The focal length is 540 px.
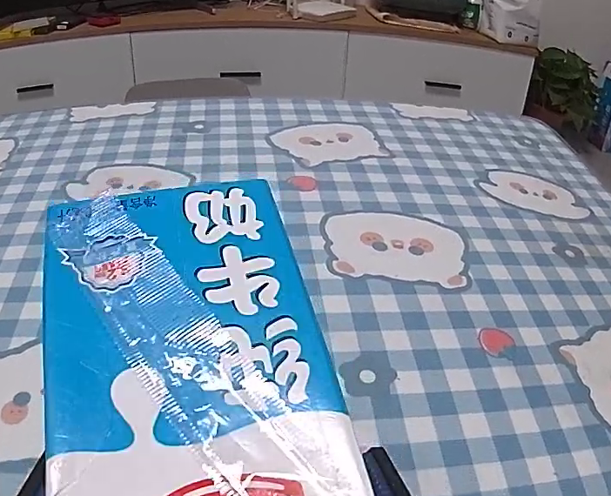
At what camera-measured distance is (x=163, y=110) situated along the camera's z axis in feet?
1.715

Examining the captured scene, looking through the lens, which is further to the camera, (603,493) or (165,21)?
(165,21)

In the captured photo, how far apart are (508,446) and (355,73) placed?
1321mm

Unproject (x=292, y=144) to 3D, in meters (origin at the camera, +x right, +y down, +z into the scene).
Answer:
(-0.010, -0.093, 0.473)

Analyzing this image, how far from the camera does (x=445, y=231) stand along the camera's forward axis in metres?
0.382

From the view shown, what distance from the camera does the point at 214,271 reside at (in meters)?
0.128

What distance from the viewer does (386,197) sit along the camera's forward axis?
1.352 feet

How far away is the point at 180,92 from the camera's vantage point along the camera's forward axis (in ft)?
3.690

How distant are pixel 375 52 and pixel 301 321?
4.616ft

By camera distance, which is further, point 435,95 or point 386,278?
point 435,95

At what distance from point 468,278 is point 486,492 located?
0.503 feet

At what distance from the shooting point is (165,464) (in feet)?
0.309

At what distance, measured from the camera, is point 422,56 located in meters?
1.417

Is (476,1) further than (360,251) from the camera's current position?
Yes

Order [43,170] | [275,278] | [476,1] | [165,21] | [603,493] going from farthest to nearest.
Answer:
[476,1]
[165,21]
[43,170]
[603,493]
[275,278]

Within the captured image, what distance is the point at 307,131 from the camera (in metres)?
0.498

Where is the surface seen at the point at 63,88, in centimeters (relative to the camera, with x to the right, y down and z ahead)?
(-64.8, -46.3, 133.6)

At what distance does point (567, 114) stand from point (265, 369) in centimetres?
177.2

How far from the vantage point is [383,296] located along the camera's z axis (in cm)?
32.0

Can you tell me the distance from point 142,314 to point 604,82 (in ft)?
6.851

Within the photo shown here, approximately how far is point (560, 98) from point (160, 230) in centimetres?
171.9

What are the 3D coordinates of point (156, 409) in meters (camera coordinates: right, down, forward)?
(-0.030, 0.033, 0.102)

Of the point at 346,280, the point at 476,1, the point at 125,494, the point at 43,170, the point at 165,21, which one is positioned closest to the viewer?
the point at 125,494
